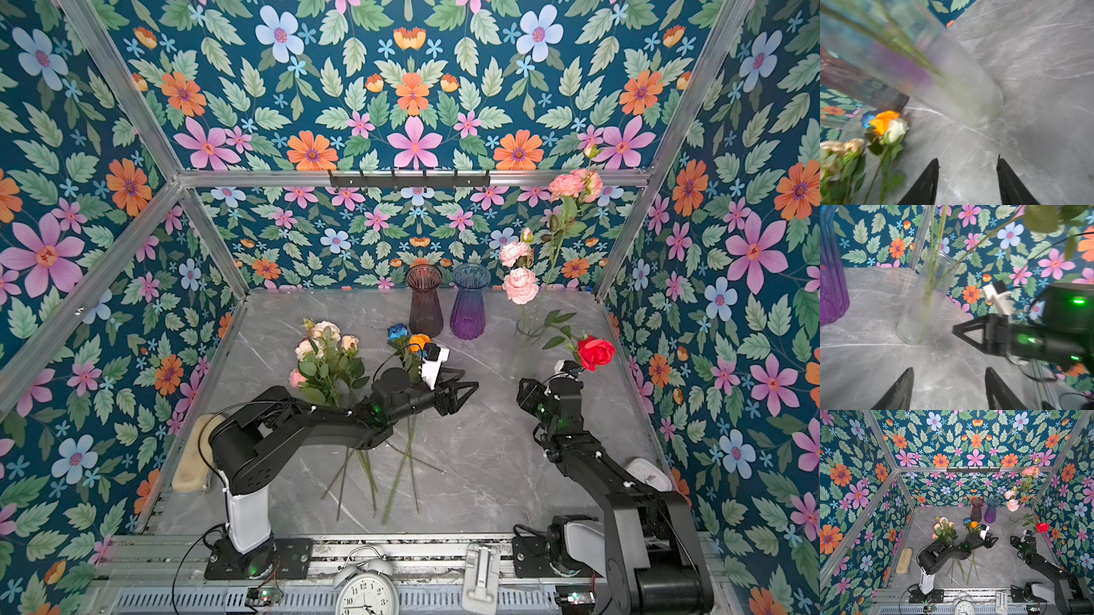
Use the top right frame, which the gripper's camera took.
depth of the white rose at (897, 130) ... 29 cm
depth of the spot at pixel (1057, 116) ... 13 cm
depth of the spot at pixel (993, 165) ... 16 cm
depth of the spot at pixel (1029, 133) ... 15 cm
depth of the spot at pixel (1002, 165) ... 8 cm
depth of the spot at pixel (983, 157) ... 17 cm
